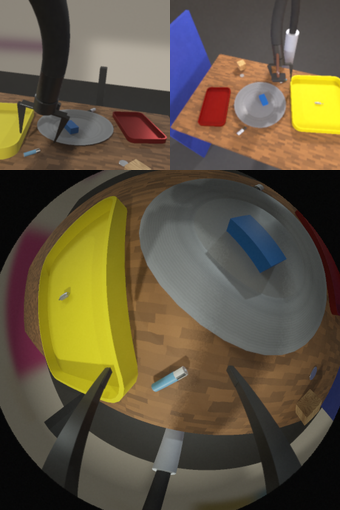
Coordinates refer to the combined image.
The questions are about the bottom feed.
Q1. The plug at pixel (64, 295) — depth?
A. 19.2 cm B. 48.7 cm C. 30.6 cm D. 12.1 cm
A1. D. 12.1 cm

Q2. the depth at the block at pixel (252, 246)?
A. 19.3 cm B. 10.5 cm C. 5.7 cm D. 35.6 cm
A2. C. 5.7 cm

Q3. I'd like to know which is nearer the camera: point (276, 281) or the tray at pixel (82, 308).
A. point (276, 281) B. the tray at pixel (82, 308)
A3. A. point (276, 281)

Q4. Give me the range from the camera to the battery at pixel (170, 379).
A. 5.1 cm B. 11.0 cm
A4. B. 11.0 cm

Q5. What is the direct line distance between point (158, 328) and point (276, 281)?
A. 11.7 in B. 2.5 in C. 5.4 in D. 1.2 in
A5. C. 5.4 in

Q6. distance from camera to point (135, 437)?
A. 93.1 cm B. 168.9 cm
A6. B. 168.9 cm

